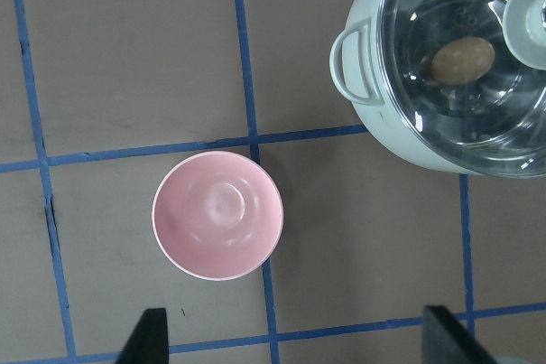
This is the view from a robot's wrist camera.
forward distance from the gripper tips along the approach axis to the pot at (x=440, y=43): 11.1 inches
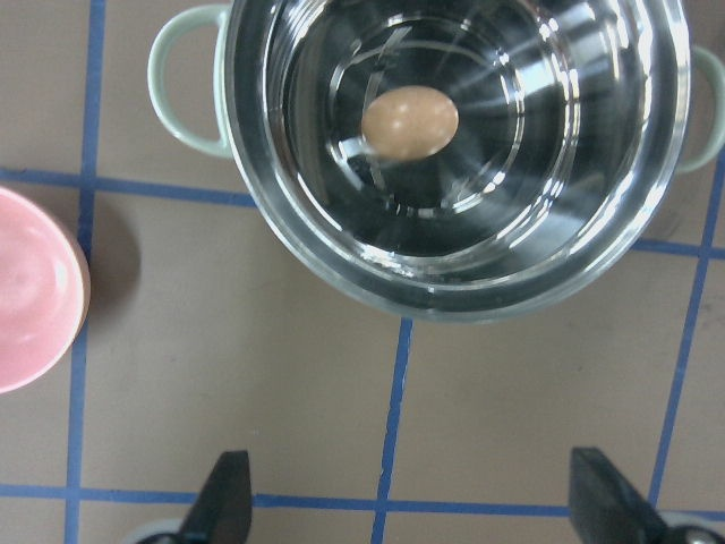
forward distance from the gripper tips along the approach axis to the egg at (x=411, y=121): 6.2 inches
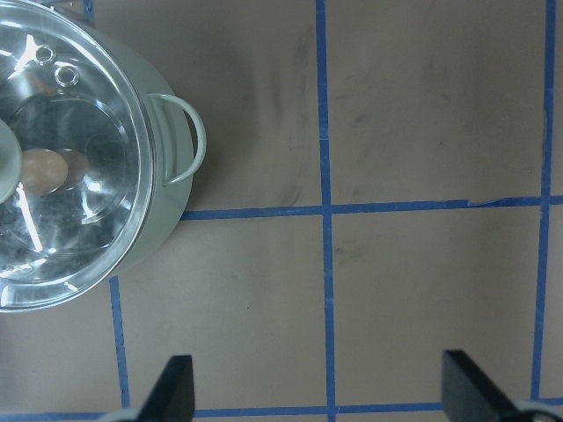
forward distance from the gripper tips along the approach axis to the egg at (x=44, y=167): 8.6 inches
